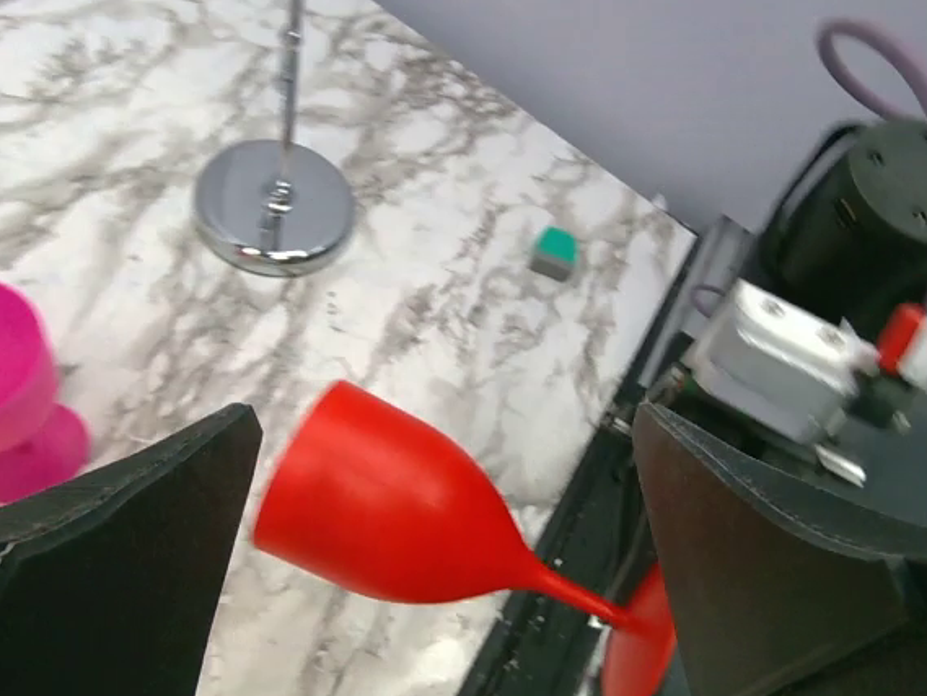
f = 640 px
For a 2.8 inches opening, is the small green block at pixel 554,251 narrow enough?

Yes.

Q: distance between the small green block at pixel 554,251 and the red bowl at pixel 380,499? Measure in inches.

18.3

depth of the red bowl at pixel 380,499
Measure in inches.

9.8

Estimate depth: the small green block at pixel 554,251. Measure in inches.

26.4

